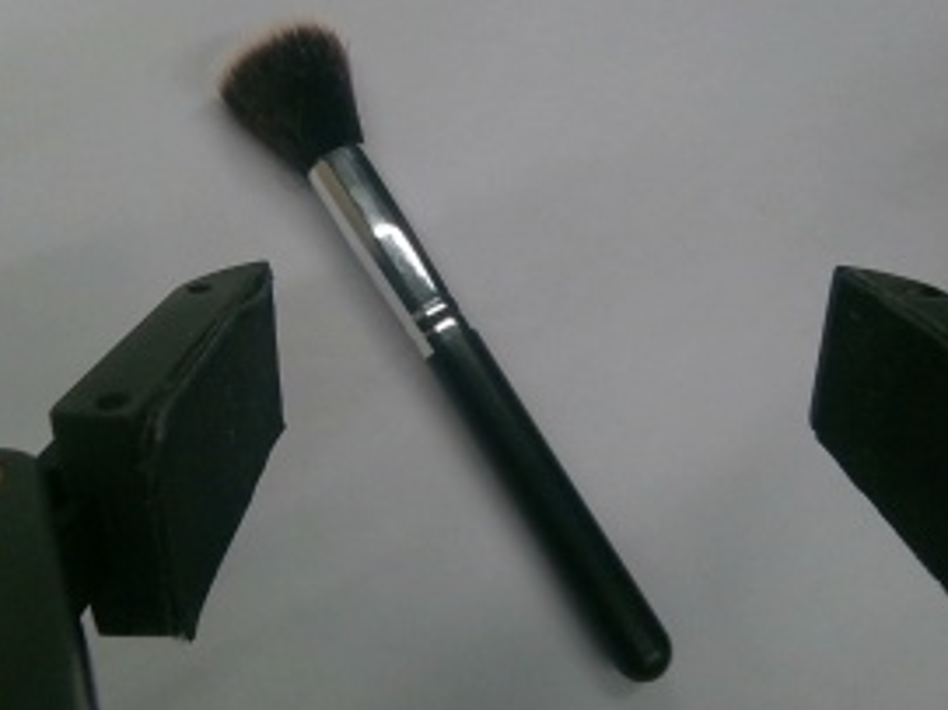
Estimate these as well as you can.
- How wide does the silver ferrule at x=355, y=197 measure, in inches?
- 0.5 inches
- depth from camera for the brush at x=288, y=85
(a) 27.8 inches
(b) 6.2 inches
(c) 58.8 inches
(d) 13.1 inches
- b
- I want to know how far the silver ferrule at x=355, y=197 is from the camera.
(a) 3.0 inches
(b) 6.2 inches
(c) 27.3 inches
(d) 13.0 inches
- b
